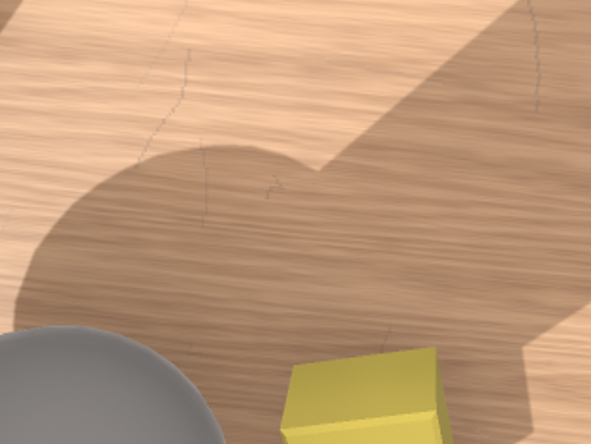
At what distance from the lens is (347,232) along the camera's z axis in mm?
195

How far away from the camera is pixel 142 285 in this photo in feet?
0.67

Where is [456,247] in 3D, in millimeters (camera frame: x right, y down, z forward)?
(32, 5, 193)

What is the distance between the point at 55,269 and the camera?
206 mm

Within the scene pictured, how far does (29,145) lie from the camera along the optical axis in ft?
0.64

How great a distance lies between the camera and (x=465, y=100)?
180 mm

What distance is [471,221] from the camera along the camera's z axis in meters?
0.19

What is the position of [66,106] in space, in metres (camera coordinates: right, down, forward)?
(-0.043, -0.022, 0.190)

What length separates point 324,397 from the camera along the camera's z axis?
194 mm

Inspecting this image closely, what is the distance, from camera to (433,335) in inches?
7.96

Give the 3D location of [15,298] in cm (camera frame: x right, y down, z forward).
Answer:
(-5.9, 1.6, 21.0)

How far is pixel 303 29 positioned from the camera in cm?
17.9
